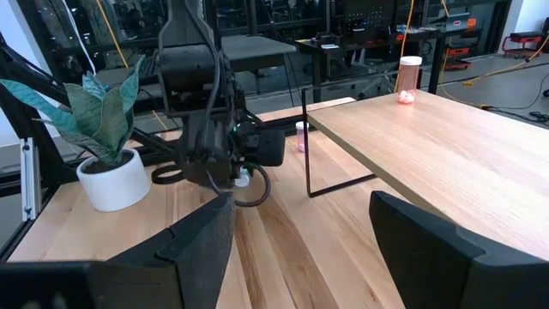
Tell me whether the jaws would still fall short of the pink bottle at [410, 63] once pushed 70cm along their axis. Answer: Nope
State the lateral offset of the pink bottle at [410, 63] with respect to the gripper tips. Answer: For the pink bottle at [410, 63]: 163mm right.
